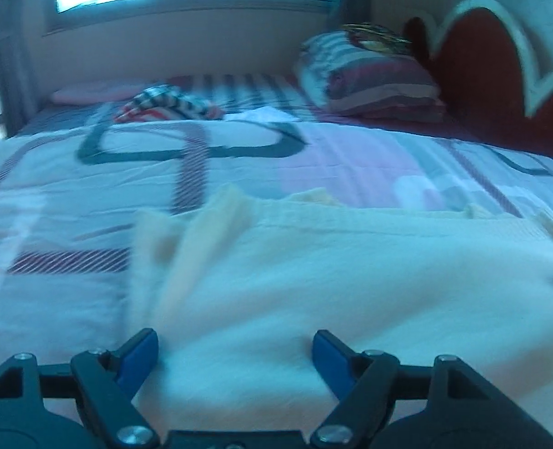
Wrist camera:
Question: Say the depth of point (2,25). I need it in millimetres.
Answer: About 1118 mm.

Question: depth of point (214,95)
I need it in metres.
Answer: About 1.353 m.

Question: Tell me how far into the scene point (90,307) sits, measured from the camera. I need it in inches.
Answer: About 6.8 in.

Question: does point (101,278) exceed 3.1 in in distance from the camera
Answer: Yes.

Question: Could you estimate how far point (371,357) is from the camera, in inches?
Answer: About 4.1 in.

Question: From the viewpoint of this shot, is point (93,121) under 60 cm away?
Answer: No.

